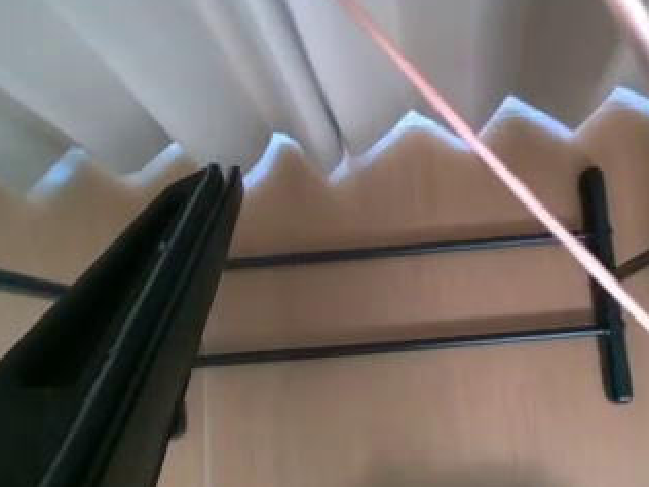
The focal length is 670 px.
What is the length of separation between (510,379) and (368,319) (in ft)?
0.84

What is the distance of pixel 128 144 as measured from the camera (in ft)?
3.80

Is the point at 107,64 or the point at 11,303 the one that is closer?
the point at 107,64

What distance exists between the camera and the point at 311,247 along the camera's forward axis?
119.4 cm

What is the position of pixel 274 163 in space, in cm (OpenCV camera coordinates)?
(-8.8, -14.7, 124.0)

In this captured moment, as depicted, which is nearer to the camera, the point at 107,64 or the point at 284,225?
the point at 107,64

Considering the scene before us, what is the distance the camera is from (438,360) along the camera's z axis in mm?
1108

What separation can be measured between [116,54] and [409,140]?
55.4 centimetres

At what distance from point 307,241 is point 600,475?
2.048 ft

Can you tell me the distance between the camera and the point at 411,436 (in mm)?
1089

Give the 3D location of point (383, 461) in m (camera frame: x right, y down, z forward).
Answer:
(0.097, 0.351, 1.088)

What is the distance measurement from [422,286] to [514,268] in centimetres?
16.3

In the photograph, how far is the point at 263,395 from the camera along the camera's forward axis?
45.12 inches

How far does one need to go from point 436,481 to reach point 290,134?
2.017ft

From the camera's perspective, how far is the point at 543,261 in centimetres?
111.4

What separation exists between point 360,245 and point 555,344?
37.4 cm

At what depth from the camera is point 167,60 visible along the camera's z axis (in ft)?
2.79

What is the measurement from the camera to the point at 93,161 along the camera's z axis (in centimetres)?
130.1

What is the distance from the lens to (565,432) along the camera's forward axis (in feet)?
3.42

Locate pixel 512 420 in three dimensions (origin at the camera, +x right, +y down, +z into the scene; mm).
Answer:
(306, 289, 1065)

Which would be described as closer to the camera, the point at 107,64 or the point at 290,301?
the point at 107,64
